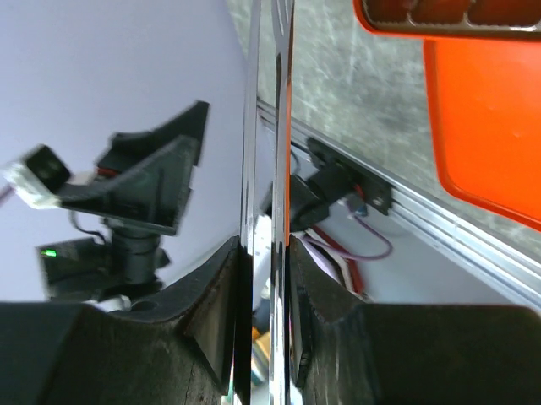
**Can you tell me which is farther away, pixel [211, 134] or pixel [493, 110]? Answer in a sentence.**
The more distant is pixel [211, 134].

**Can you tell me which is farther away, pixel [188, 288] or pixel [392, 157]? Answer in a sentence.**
The more distant is pixel [392, 157].

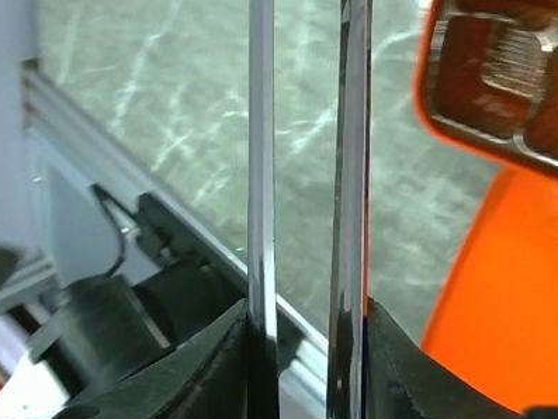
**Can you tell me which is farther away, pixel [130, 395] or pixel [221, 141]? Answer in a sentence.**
The more distant is pixel [221, 141].

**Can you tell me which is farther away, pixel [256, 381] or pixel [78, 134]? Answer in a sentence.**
The more distant is pixel [78, 134].

